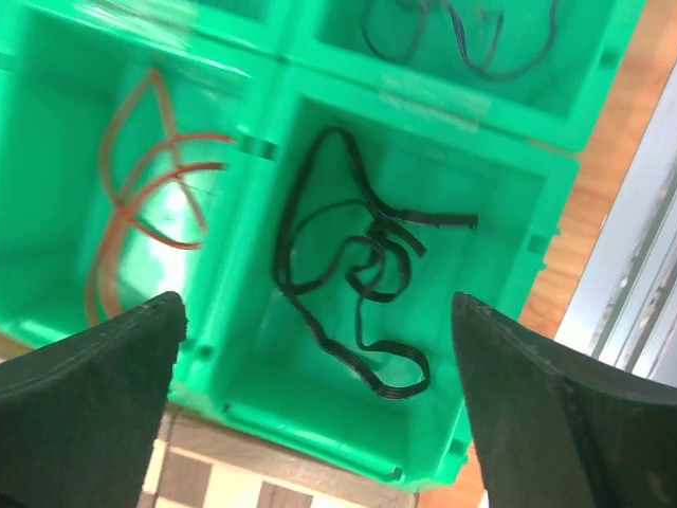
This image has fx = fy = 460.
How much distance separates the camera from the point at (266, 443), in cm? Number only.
25.4
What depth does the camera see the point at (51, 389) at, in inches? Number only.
3.1
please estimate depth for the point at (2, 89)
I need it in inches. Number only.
7.4
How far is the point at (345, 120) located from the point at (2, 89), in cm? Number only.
14.7
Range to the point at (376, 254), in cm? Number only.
25.5
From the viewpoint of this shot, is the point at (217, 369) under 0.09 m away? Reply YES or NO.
NO.
